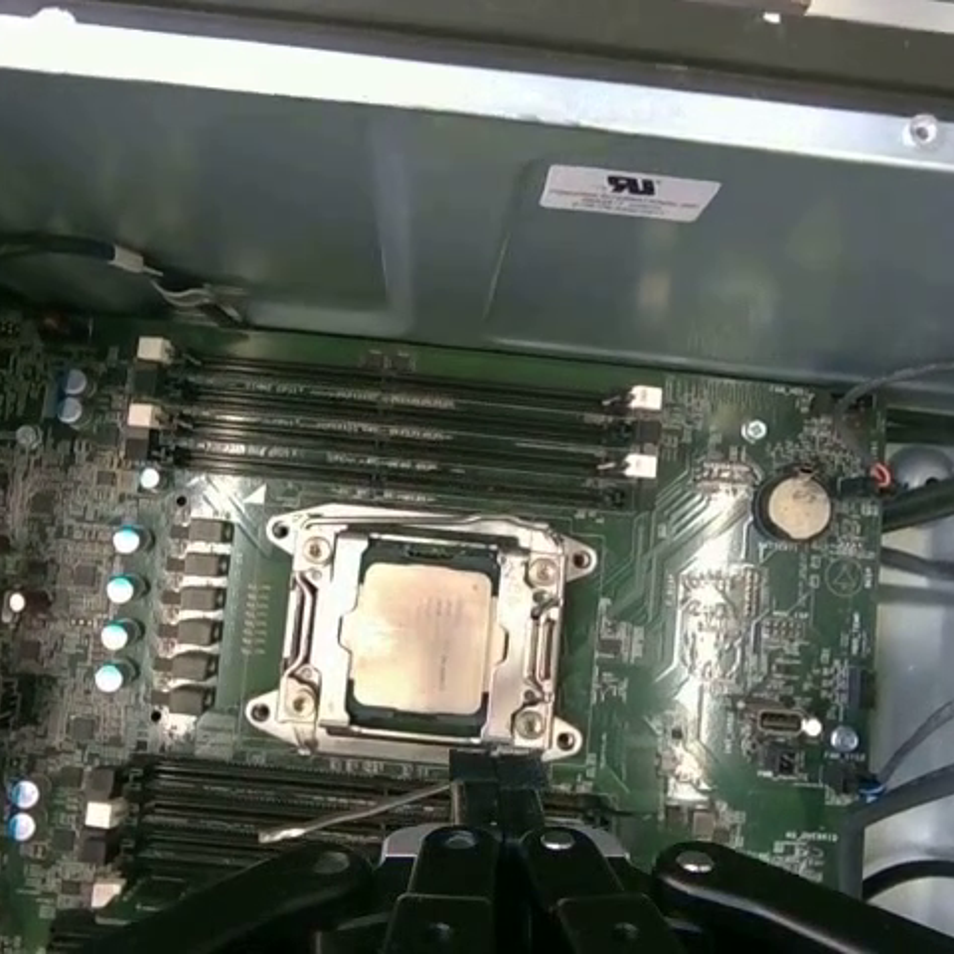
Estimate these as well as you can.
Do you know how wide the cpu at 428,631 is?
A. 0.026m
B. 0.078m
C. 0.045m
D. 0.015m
C
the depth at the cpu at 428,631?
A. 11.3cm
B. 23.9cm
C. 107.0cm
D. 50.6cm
B
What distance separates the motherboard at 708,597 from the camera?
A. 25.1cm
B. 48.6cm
A
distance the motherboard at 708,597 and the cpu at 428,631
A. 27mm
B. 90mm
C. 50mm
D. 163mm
B
